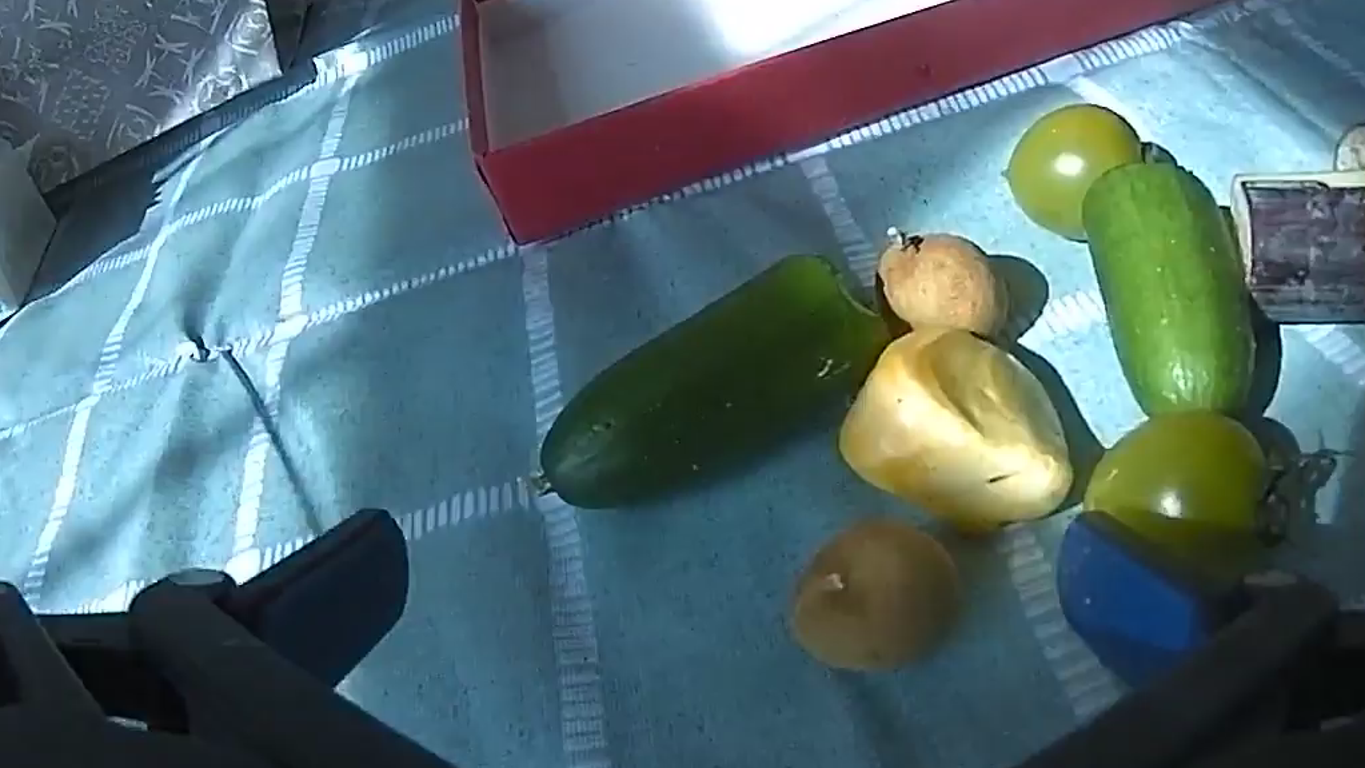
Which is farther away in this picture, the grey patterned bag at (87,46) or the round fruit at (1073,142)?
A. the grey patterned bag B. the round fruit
A. the grey patterned bag
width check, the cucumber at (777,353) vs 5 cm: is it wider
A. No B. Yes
A. No
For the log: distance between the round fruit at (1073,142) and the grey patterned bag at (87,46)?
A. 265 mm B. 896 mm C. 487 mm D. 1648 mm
C. 487 mm
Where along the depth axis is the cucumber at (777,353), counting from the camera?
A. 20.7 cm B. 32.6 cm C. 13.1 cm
A. 20.7 cm
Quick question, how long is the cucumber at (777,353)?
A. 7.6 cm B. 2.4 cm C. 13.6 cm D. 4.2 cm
A. 7.6 cm
